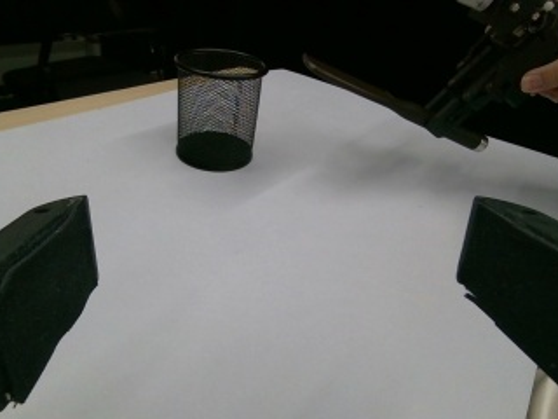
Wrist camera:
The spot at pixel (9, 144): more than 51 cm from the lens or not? no
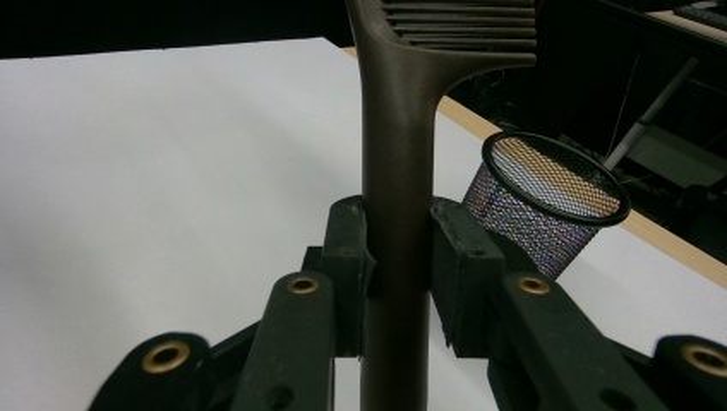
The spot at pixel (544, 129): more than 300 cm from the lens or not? no
